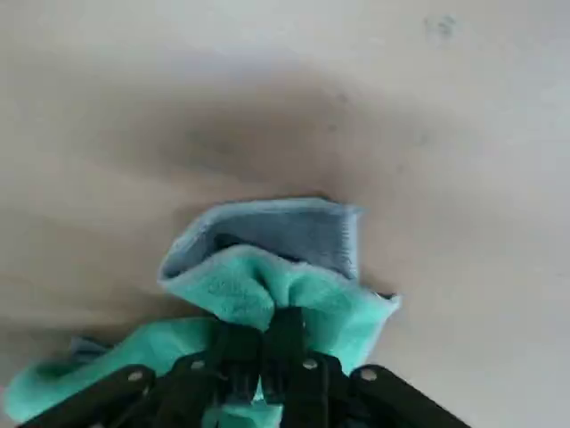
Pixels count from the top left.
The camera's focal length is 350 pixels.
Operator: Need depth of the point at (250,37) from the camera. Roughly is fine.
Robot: 12 cm
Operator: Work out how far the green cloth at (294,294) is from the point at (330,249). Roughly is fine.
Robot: 3 cm
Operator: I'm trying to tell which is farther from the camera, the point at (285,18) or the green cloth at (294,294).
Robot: the green cloth at (294,294)
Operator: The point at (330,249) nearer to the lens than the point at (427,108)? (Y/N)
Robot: N
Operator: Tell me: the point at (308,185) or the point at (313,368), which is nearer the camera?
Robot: the point at (313,368)
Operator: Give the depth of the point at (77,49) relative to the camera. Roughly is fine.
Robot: 12 cm
